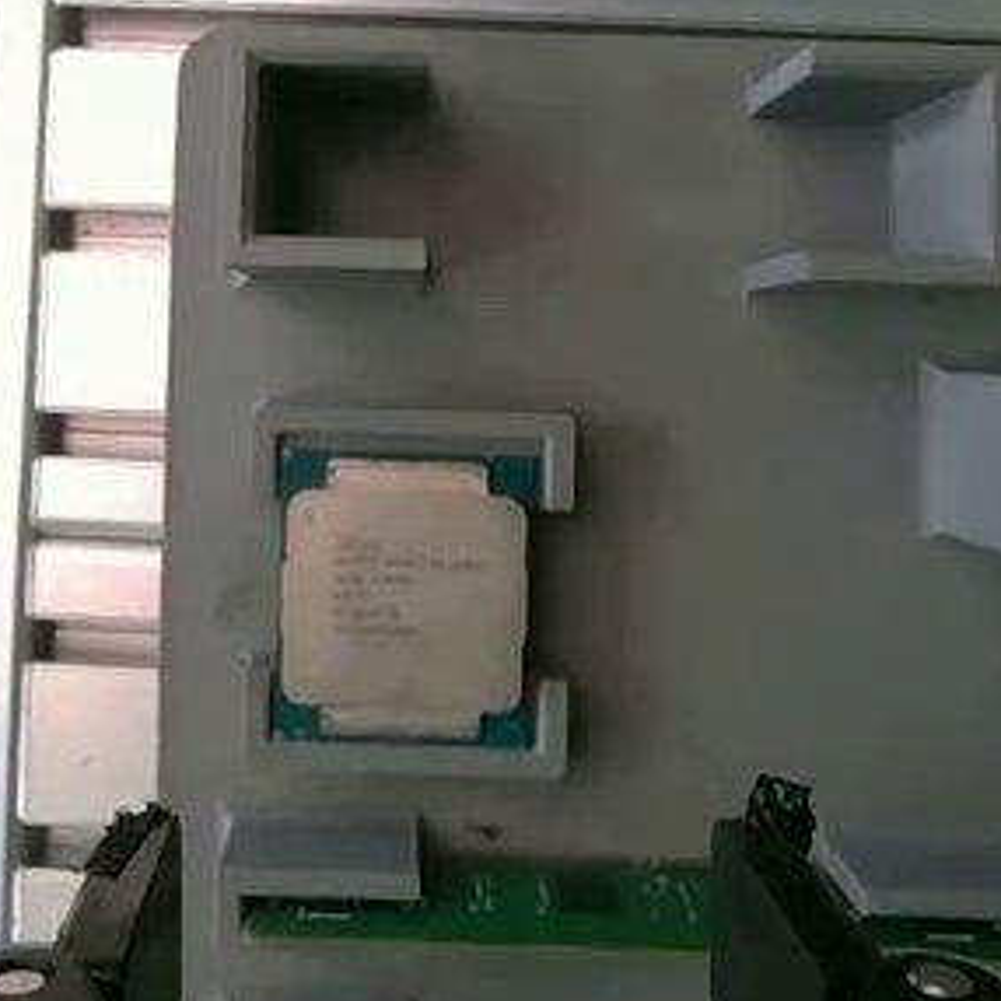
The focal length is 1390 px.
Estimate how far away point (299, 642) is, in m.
0.245
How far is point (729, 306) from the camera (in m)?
0.260
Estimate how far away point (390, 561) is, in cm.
24.5
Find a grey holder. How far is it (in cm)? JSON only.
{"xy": [901, 148], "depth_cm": 25.5}
